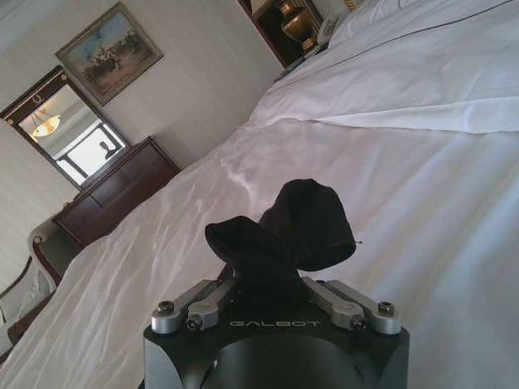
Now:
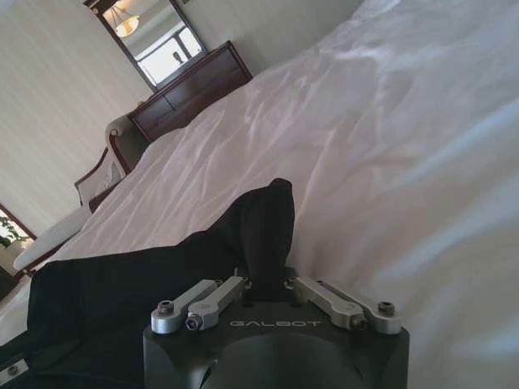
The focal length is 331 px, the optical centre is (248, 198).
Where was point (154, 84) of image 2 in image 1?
[79, 183]
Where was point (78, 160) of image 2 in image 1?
out of view
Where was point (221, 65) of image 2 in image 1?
[144, 159]
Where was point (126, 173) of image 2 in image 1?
[55, 280]
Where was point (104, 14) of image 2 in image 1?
[20, 123]
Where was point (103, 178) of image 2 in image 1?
[29, 289]
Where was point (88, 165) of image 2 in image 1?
[10, 276]
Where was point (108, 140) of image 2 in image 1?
[32, 248]
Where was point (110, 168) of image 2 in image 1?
[36, 277]
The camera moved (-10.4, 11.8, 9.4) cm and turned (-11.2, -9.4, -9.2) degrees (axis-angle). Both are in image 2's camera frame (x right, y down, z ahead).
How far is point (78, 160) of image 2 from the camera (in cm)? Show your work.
Match in image 1: out of view, so can't triangulate
Estimated depth ≈ 368.9 cm
